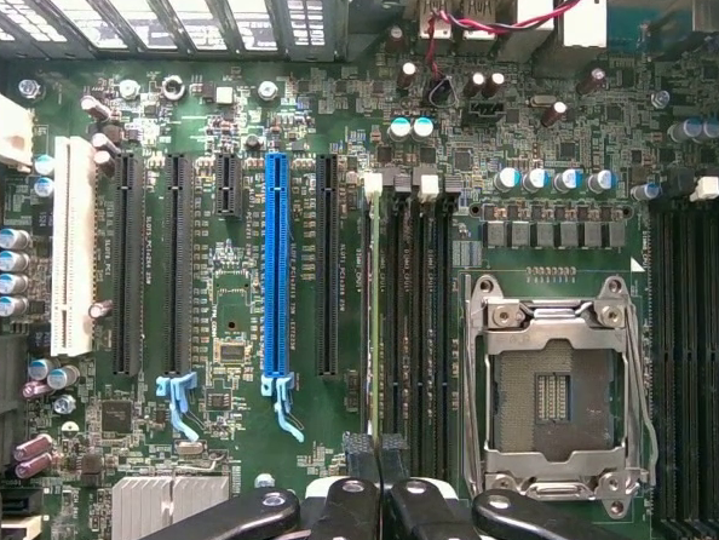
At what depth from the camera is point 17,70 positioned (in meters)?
0.196

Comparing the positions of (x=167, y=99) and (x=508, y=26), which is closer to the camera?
(x=508, y=26)

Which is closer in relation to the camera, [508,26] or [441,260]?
[508,26]

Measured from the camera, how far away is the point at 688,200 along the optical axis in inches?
7.75

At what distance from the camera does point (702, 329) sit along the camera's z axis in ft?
0.674

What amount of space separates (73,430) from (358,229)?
145 mm

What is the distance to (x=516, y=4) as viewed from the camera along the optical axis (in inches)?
7.11

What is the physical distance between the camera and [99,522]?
192 mm

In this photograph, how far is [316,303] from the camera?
0.197 m

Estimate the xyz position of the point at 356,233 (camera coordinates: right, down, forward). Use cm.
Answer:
(-0.1, -1.6, 20.1)

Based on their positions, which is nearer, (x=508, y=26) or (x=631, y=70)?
(x=508, y=26)

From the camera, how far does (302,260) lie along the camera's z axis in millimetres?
200

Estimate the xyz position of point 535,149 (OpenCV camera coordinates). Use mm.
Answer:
(76, -52, 206)

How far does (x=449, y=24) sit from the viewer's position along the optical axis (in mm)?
190

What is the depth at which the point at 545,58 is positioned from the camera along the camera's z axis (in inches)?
7.62

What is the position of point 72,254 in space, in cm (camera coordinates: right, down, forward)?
(-11.3, -0.6, 18.4)

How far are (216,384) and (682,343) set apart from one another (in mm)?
199

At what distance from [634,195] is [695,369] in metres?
0.079

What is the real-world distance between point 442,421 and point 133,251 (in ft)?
0.473

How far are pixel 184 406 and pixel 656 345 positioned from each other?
0.651ft
